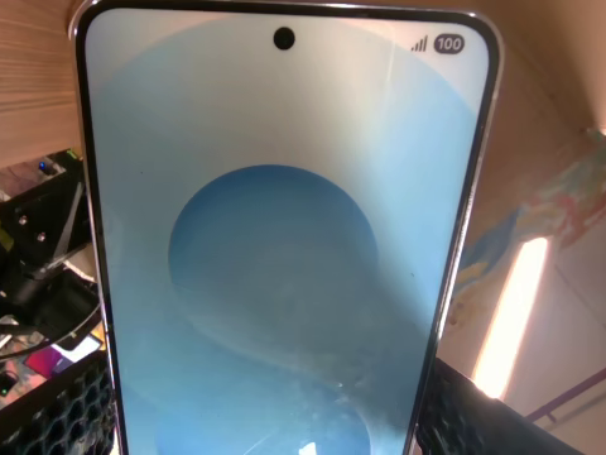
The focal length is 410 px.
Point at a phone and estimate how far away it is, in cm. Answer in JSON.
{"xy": [283, 124], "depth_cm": 7.0}
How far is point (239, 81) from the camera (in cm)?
6.8
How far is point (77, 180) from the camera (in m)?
0.34
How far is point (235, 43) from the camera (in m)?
0.07
